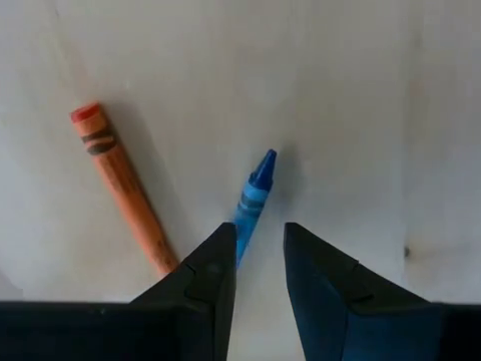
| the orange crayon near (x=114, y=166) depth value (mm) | 104 |
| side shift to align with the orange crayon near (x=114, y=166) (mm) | left 48 |
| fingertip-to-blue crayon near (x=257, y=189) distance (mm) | 18 |
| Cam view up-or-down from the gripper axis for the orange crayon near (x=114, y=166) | up |
